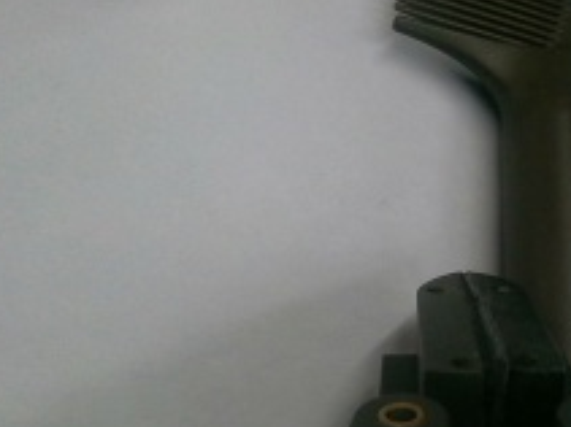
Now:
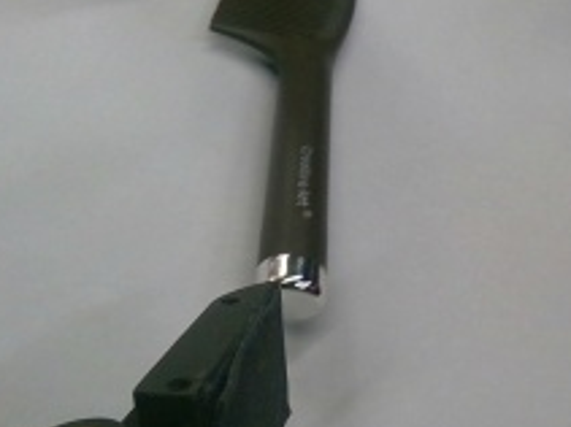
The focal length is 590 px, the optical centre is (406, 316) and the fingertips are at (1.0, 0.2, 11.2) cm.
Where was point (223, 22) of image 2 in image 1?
[411, 18]
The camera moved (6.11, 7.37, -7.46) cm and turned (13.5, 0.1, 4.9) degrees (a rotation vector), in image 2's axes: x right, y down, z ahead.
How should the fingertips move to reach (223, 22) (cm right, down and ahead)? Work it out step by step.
Match in image 1: (411, 18)
Lens distortion: small
Without the rotation = (411, 18) rotated by (-13.5, -0.1, -4.9) degrees = (392, 177)
Shift in x = 392 - 223 = 169 px
Pixels from centre = 392 - 406 = -14 px
Depth = (focal length · move right - pixels from centre · move ahead) / shift = (590 · 6.11 - (-14) · (-7.46)) / 169 = (3604.9 - 104.44) / 169 = 3500.46 / 169 = 20.7 cm
Right of the camera = (x - centre x) · depth / focal length = (223 - 406) · 20.7 / 590 = -6.4 cm
Down from the camera = (y - centre y) · depth / focal length = (22 - 316) · 20.7 / 590 = -10.3 cm
Offset = (right, down, depth) - fingertips = (-6.4, -10.3, 20.7) - (1.0, 0.2, 11.2) = (-7.4, -10.5, 9.5) cm
Would the fingertips close on that exact spot? no
